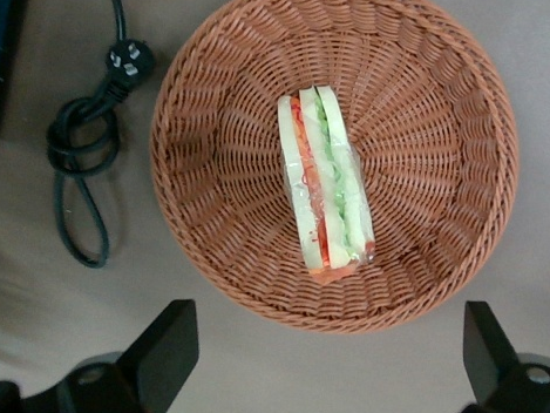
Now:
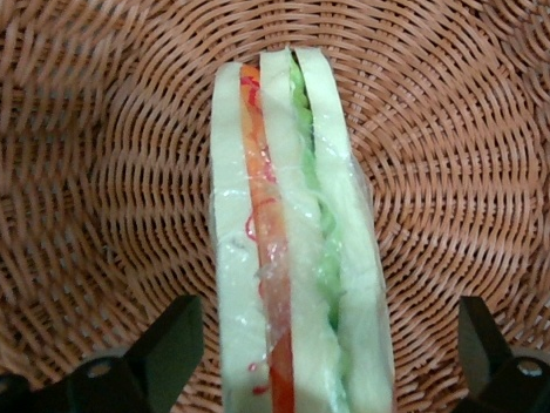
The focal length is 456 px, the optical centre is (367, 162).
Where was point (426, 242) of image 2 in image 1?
[395, 182]
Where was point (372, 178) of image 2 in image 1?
[363, 150]
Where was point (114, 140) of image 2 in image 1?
[225, 138]
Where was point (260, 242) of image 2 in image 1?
[309, 185]
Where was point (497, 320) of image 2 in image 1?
[441, 223]
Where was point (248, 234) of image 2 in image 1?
[303, 182]
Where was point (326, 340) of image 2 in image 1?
[338, 221]
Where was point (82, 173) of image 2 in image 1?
[210, 157]
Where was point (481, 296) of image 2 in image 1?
[430, 209]
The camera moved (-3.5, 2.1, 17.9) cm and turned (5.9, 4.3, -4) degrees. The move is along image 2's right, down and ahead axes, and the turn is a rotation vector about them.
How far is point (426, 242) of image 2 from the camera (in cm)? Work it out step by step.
In image 1: (395, 182)
Lens distortion: small
Without the rotation = (395, 182) rotated by (-5.9, -4.3, 4) degrees = (358, 230)
Parallax in x = 358 − 426 = -68 px
Pixels from centre = 358 − 367 = -9 px
Depth = (focal length × move right − pixels from centre × move ahead) / parallax = (456 × (-3.5) − (-9) × 17.9) / (-68) = (-1596 − (-161.1)) / (-68) = -1434.9 / (-68) = 21.1 cm
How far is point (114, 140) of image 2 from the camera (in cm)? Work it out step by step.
In image 1: (225, 138)
Lens distortion: small
Without the rotation = (225, 138) rotated by (-5.9, -4.3, 4) degrees = (187, 174)
Parallax in x = 187 − 114 = 73 px
Pixels from centre = 187 − 367 = -180 px
Depth = (focal length × move right − pixels from centre × move ahead) / parallax = (456 × (-3.5) − (-180) × 17.9) / 73 = (-1596 − (-3222)) / 73 = 1626 / 73 = 22.3 cm
